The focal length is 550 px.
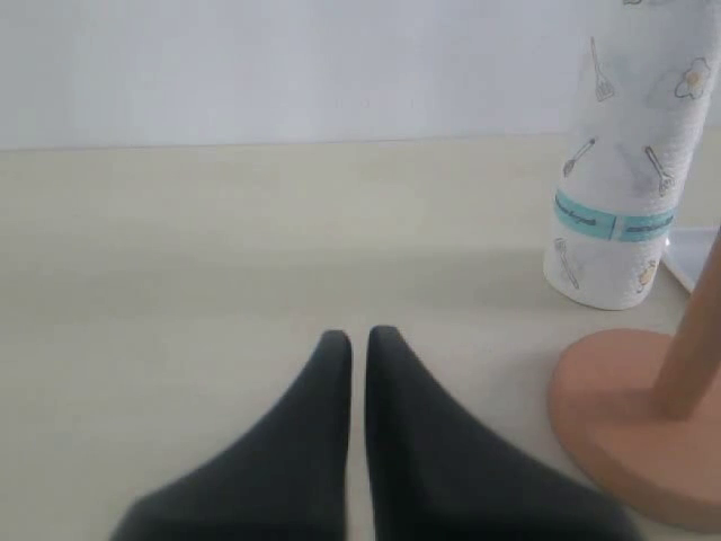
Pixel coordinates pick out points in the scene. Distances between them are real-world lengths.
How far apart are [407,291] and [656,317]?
181 millimetres

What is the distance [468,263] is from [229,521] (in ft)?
1.406

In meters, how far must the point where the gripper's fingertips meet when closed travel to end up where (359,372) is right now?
0.245

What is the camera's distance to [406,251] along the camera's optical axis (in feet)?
1.570

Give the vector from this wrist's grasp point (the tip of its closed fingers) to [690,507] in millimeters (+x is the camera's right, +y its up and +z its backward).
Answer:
(156, -93, -146)

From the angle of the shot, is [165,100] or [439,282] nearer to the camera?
[439,282]

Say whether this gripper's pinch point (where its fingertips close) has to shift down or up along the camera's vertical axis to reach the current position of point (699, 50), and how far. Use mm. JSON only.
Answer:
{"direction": "up", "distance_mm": 139}

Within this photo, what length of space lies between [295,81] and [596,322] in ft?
1.352

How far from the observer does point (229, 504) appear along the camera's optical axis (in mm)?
54

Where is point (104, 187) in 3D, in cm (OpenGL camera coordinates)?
(-26.3, 6.0, -57.9)

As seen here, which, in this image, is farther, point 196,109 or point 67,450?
point 196,109

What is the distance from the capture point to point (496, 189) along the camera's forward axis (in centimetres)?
57.7

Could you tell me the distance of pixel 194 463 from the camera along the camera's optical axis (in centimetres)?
30.5

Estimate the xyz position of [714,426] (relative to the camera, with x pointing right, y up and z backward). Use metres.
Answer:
(0.187, -0.095, -0.294)

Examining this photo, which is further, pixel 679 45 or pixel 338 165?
pixel 338 165

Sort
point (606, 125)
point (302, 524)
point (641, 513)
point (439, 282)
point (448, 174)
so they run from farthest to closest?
point (448, 174) → point (439, 282) → point (606, 125) → point (641, 513) → point (302, 524)

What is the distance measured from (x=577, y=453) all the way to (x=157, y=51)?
1.807 feet

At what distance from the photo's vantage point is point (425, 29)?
0.611 m

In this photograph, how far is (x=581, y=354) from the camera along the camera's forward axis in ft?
1.149

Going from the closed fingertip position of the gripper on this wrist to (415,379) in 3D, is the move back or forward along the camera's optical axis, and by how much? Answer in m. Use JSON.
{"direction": "back", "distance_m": 0.027}

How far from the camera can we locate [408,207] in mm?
545

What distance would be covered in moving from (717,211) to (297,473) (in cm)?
59.5

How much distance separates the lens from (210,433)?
0.322 meters

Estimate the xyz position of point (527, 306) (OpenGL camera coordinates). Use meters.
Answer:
(0.127, -0.045, -0.417)

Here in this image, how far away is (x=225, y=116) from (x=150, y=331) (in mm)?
330

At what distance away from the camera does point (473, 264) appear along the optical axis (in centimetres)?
46.4

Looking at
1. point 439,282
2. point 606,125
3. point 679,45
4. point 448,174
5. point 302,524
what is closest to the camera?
point 302,524
